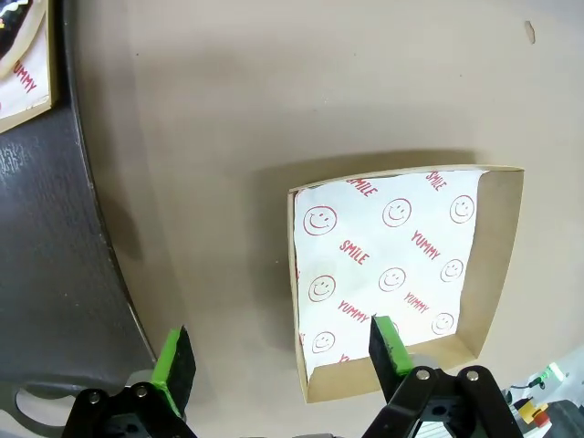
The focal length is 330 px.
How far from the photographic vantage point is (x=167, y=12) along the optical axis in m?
0.127

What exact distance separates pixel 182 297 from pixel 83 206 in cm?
7.7

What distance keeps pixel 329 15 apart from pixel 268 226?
4.46 inches

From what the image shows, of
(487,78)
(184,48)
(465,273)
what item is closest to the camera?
(184,48)

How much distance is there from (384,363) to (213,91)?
13.9 centimetres

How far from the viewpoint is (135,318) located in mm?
181

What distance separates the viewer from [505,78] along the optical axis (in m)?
0.160

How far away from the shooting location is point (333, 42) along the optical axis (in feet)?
0.471

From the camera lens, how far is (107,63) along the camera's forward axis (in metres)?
0.132

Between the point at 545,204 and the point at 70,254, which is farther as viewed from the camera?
the point at 545,204

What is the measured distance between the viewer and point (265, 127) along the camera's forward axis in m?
0.156

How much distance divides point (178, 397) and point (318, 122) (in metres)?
0.135

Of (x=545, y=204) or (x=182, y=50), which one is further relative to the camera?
(x=545, y=204)

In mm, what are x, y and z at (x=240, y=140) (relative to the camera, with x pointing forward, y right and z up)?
(156, -22, 42)

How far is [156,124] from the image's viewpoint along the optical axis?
5.81 inches

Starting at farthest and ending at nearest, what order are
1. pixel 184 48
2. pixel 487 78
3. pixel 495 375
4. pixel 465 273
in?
pixel 495 375 > pixel 465 273 > pixel 487 78 > pixel 184 48

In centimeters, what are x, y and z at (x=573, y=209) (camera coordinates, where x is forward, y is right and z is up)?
(20.9, 24.9, 1.4)

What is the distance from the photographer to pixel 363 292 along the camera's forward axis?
195 millimetres

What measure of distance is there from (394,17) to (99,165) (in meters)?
0.170

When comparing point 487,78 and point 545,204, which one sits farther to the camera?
point 545,204

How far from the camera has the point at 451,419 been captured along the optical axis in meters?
0.086

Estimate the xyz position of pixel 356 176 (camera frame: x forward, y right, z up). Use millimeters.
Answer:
(148, 32, 22)

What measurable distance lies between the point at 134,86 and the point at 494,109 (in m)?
0.203
